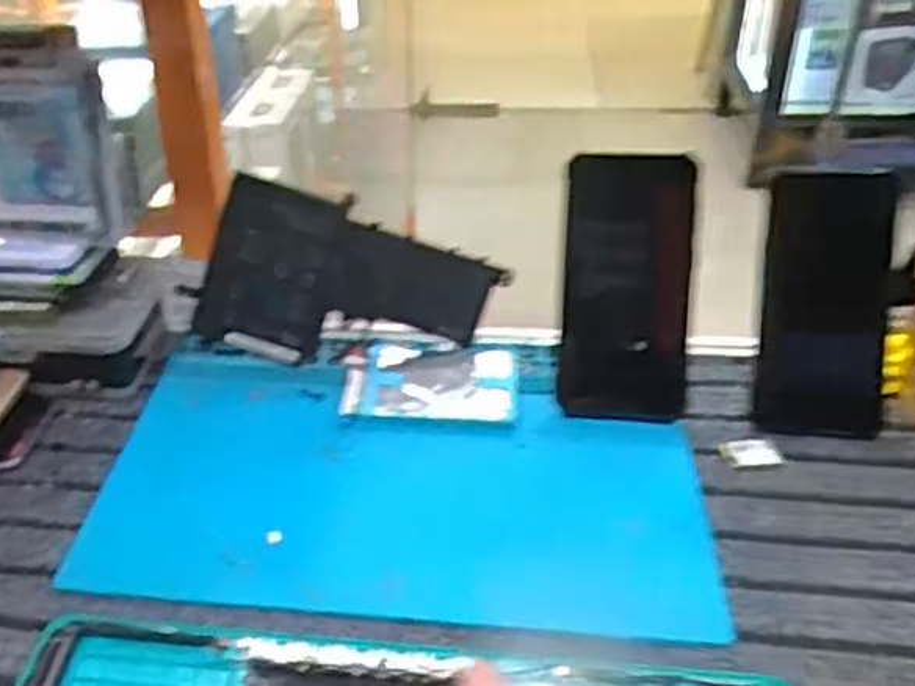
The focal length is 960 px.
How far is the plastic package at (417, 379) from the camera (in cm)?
64.5
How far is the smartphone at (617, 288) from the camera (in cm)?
60.0
